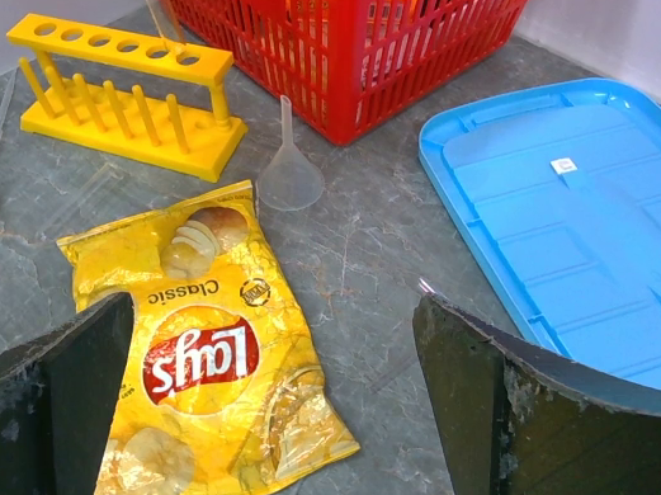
Operator: With columns numbered from the left edge, is the column shift that would bring the yellow chips bag @ 225,419 to the centre positive or negative?
Robot: Positive.
Operator: Is the blue lid in the direction the gripper goes when it moves right in the camera image?
Robot: Yes.
Operator: With the gripper at the image centre, which of its sides is more likely to bump the blue lid, right or left?
Robot: Right.
